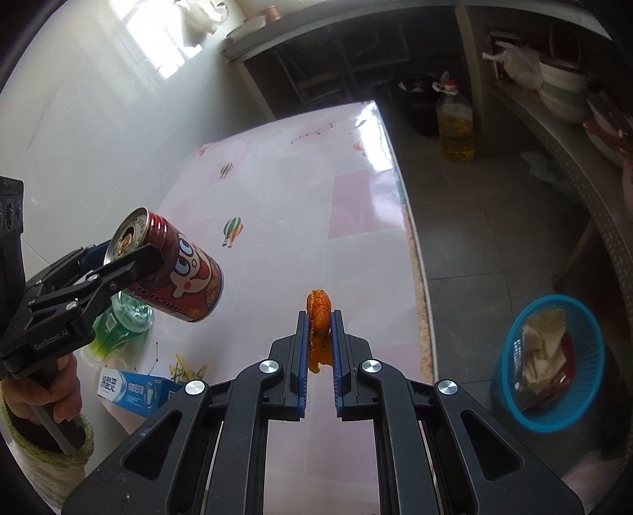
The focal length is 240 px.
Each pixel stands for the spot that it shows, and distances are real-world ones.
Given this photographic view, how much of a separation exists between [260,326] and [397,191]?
0.592ft

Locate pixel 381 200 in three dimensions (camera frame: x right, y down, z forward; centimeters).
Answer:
(5.6, -5.9, 22.9)

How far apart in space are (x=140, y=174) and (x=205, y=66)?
59.3cm

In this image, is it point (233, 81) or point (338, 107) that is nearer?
point (338, 107)

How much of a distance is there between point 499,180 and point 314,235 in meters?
0.891

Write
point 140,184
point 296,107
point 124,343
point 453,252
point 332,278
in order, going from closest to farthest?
point 332,278
point 124,343
point 140,184
point 453,252
point 296,107

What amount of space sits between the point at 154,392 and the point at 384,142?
1.249ft

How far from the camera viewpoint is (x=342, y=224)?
23.0 cm

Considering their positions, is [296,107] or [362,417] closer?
[362,417]

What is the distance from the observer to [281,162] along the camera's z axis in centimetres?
35.8

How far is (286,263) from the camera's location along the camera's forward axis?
23.0cm

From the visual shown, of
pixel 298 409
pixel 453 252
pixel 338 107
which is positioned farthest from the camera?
pixel 453 252

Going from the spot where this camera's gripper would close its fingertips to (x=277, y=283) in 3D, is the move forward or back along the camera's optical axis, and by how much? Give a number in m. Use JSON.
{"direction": "forward", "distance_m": 0.091}

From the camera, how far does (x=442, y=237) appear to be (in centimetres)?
70.6

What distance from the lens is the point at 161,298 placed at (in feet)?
0.475

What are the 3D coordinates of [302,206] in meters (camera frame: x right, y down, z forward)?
(-0.024, -0.062, 0.270)

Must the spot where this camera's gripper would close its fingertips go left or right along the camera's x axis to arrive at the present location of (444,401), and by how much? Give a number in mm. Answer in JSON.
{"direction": "right", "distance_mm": 33}

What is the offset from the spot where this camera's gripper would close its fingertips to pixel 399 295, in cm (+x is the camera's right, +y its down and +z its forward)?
(5.3, -1.1, 4.0)

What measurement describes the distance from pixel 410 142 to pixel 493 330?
36.57 inches

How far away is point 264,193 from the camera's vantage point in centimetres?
32.1

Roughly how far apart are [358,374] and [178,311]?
15.5cm

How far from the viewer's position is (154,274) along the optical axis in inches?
5.21

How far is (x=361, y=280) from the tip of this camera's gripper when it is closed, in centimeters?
6.8

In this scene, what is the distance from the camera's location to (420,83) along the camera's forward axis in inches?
32.52

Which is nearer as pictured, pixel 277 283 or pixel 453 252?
pixel 277 283

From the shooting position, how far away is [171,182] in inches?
23.86

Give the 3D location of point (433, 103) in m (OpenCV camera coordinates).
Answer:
(0.474, -0.680, 0.819)
